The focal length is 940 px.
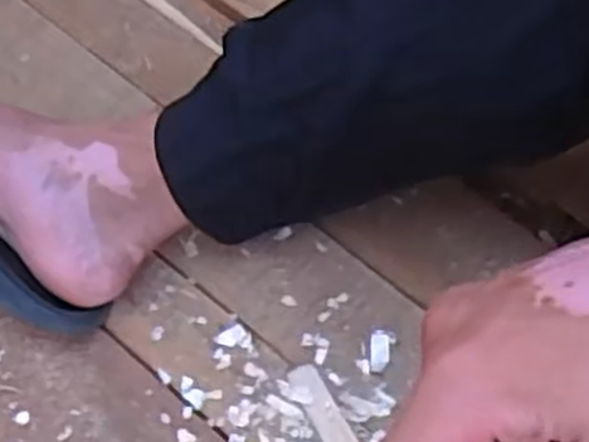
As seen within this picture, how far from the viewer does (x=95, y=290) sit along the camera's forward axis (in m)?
0.592

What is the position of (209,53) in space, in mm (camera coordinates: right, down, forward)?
(-67, -131, 733)

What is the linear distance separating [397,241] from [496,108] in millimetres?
173

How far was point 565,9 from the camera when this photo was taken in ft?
1.467

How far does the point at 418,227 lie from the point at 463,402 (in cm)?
40.7

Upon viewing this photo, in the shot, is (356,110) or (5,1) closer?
(356,110)

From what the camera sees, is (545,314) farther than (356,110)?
No

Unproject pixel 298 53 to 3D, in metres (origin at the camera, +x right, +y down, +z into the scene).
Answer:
(0.002, -0.094, 0.526)

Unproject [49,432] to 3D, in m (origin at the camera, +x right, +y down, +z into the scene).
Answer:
(-0.154, 0.133, 0.591)

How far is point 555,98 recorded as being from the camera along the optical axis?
0.488 metres

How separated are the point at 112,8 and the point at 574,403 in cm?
59.8

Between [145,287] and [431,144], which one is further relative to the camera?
[145,287]

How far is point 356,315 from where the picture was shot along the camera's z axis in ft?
2.057

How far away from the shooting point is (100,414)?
0.595m

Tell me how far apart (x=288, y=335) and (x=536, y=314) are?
372mm

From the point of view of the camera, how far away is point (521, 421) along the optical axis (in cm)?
25.1

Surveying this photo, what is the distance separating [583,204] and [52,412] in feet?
1.274

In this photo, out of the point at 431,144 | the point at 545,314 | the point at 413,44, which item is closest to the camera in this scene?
the point at 545,314

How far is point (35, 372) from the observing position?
0.610m

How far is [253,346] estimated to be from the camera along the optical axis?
62.0 cm

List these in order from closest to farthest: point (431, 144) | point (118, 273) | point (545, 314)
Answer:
point (545, 314), point (431, 144), point (118, 273)

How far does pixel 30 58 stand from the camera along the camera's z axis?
0.730 meters

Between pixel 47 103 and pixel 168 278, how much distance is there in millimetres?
183
